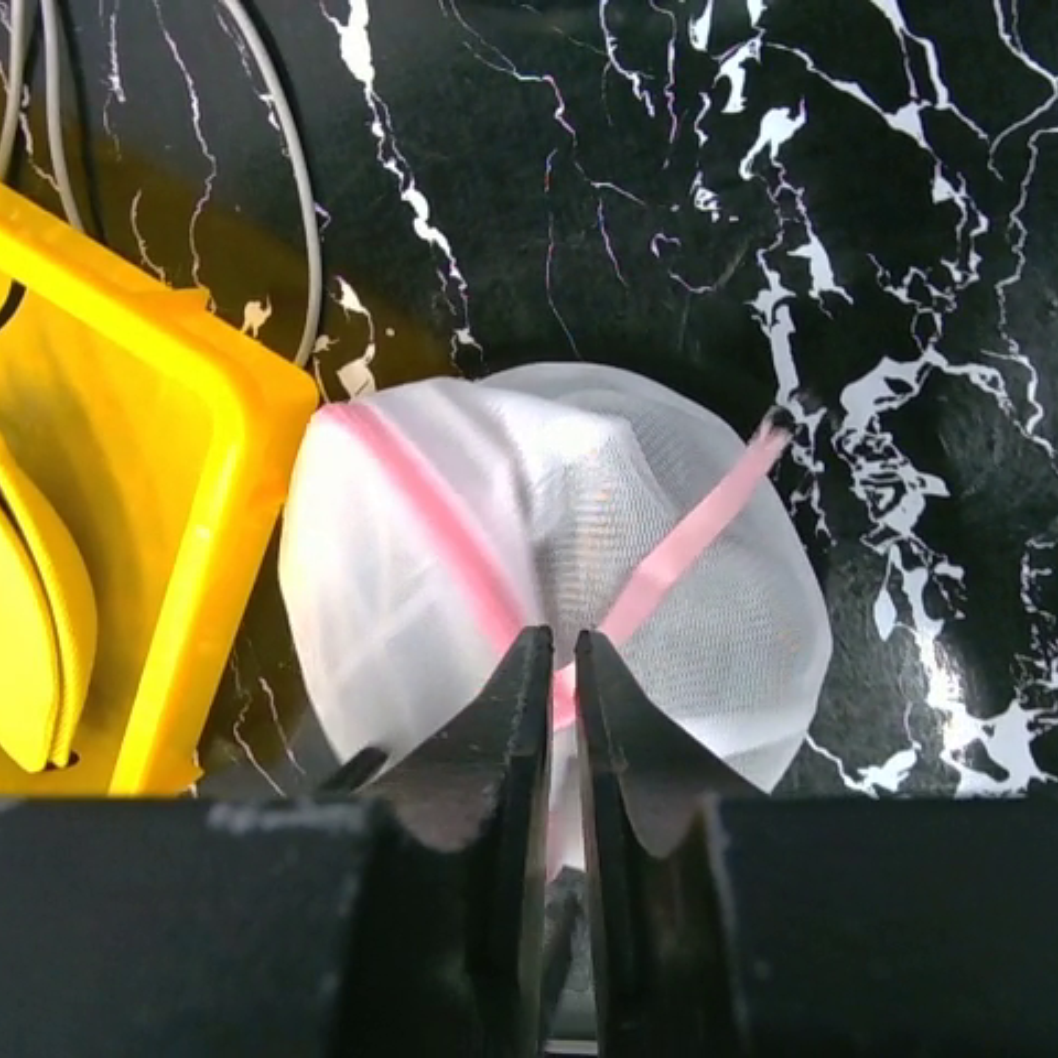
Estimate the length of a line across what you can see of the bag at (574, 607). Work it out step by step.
Actual span ≈ 13.7 cm
Edge pixels: (302, 666), (804, 559)
Apparent span = √((804 − 302)² + (666 − 559)²) = 513 px
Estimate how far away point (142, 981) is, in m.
0.03
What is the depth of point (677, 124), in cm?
24.6
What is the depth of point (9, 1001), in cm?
3.0
